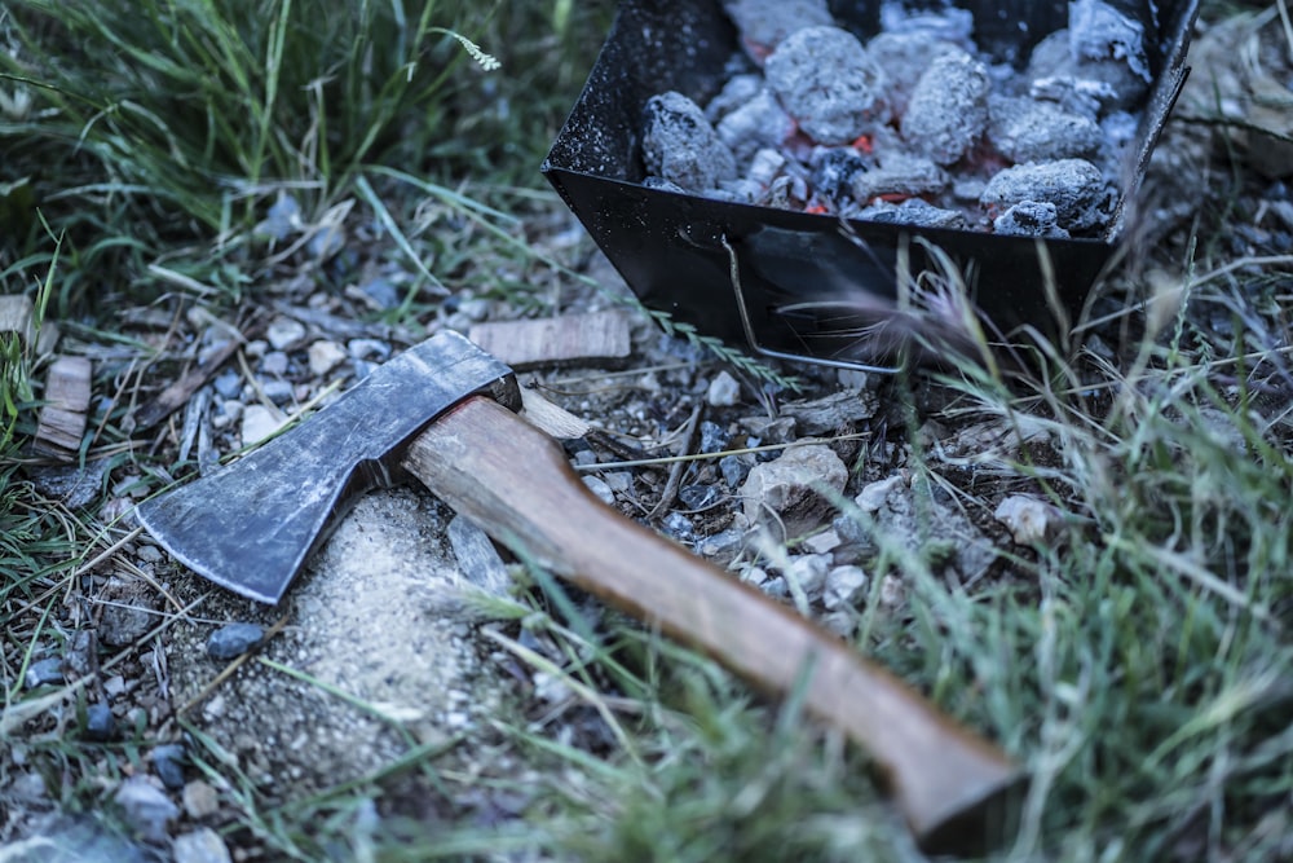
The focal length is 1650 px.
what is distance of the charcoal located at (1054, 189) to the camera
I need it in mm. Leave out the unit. 745
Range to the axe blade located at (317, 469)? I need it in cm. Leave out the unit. 70.9
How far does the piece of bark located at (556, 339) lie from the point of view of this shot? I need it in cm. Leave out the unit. 82.6
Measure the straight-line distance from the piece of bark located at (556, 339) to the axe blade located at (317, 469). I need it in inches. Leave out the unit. 6.4
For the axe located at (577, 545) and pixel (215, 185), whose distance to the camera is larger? pixel (215, 185)
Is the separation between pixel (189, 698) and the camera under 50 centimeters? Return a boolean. False
